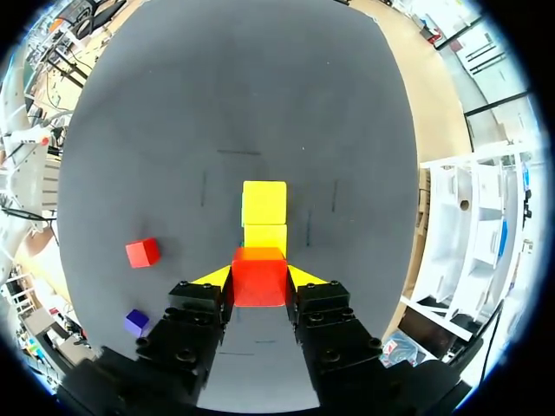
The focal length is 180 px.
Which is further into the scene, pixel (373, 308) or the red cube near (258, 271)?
pixel (373, 308)
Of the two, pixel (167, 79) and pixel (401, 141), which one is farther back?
pixel (401, 141)
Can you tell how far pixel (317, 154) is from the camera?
8.6 inches
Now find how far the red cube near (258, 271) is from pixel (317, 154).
6.7 inches
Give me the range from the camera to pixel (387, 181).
9.0 inches
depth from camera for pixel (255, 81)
8.3 inches
